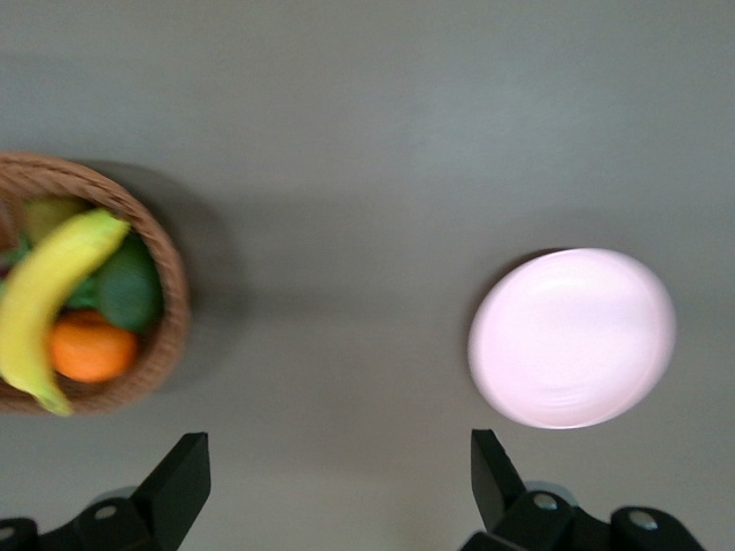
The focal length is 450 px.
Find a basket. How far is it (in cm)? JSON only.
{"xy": [29, 175], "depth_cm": 37.5}
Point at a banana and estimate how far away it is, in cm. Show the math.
Position in the image: (75, 249)
Edges: (25, 391), (80, 213)
Size in the image = √((80 − 25)² + (391 − 213)²) = 186 px
Actual size ≈ 16.2 cm
Distance = focal length × actual size ÷ size in the image = 450 × 16.2 ÷ 186 = 39.2 cm
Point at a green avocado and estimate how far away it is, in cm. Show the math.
Position in the image: (129, 281)
Edges: (129, 234), (129, 330)
Size in the image = 330 − 234 = 96 px
Actual size ≈ 8.6 cm
Distance = focal length × actual size ÷ size in the image = 450 × 8.6 ÷ 96 = 40.3 cm
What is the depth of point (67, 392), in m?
0.43
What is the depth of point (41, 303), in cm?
36.8
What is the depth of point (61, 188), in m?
0.39
